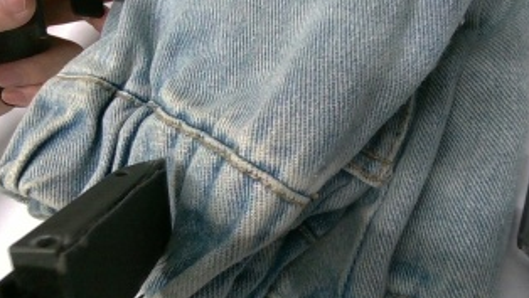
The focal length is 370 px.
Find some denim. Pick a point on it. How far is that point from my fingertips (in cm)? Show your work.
Where the fingertips would meet: pixel (336, 174), depth ≈ 11.2 cm
Denim: pixel (309, 69), depth ≈ 9.4 cm
Ahead = object depth - fingertip depth = 9.4 - 11.2 = -1.8 cm
Right of the fingertips ≈ -0.8 cm
Down from the fingertips ≈ -2.8 cm
Straight-line distance = √(ahead² + right² + down²) = √((-1.8)² + (-0.8)² + (-2.8)²) = 3.4 cm
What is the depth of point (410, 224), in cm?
11.3
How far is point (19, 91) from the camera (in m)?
0.219
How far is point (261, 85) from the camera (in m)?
0.101
